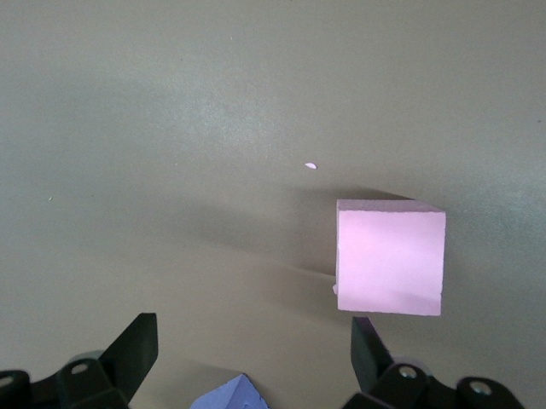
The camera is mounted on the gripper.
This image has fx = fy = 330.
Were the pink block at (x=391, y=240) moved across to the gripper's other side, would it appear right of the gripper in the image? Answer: no
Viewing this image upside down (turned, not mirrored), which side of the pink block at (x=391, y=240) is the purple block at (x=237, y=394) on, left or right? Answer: right
